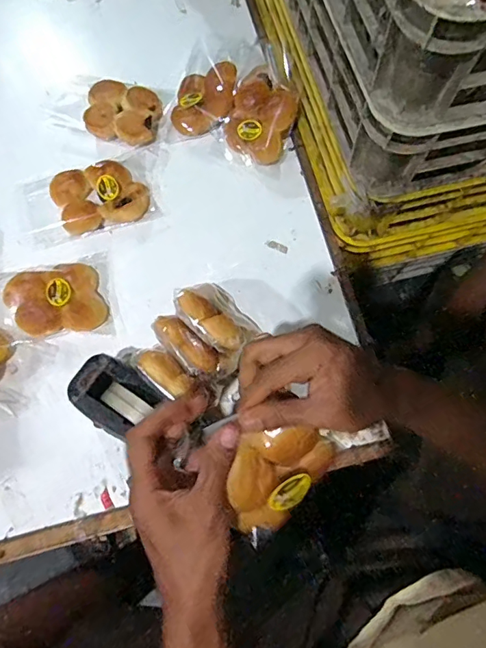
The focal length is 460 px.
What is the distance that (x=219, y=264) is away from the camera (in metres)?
0.709

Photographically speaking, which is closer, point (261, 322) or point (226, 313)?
point (226, 313)

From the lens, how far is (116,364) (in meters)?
0.564

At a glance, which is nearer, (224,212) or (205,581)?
(205,581)

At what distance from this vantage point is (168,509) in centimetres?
34.3

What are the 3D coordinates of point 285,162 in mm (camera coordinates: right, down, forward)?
(71, -269, 740)

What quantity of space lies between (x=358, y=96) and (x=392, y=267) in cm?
42.6

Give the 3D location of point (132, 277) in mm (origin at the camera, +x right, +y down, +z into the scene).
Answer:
(-164, -73, 693)

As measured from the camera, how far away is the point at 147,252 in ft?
2.299

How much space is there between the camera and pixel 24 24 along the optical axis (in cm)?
82.8

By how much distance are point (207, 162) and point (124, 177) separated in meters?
0.135

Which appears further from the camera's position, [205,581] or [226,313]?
[226,313]

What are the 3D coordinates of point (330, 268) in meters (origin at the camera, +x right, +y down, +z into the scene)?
(0.133, -0.088, 0.694)

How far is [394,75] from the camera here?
1.413 feet

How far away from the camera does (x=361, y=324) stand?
65.8 cm

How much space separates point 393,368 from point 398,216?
0.216 metres

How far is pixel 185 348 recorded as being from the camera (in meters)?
0.573

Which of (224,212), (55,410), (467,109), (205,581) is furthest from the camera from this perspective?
(224,212)

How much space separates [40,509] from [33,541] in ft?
0.115

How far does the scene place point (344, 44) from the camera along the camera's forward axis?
484 mm

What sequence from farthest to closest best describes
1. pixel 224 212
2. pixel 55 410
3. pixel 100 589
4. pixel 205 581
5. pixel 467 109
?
1. pixel 224 212
2. pixel 55 410
3. pixel 100 589
4. pixel 467 109
5. pixel 205 581

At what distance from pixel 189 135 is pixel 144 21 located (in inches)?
11.53

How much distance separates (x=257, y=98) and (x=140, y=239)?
0.288 meters
